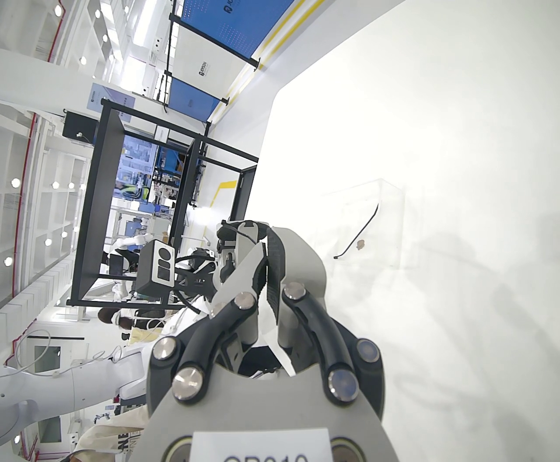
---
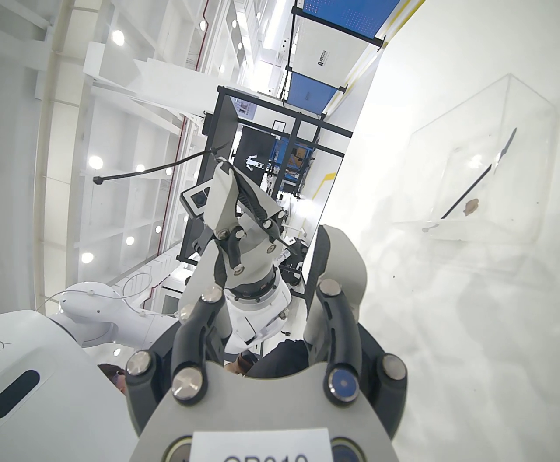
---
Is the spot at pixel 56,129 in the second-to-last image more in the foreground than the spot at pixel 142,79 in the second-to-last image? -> Yes
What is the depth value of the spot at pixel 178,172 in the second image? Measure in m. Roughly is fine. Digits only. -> 4.3
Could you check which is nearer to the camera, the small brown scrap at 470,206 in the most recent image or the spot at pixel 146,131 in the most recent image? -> small brown scrap at 470,206 in the most recent image
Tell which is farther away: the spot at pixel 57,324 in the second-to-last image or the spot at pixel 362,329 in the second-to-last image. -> spot at pixel 57,324 in the second-to-last image
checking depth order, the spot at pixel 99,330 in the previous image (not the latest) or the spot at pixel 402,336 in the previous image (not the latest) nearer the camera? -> spot at pixel 402,336 in the previous image (not the latest)
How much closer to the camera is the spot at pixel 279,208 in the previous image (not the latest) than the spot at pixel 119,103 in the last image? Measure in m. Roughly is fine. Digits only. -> 2.3
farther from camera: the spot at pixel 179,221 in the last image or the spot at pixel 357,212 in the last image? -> spot at pixel 179,221 in the last image
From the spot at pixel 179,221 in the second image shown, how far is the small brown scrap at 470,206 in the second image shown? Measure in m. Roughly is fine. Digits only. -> 5.4
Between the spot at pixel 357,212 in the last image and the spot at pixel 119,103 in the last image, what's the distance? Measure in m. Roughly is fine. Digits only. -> 3.8
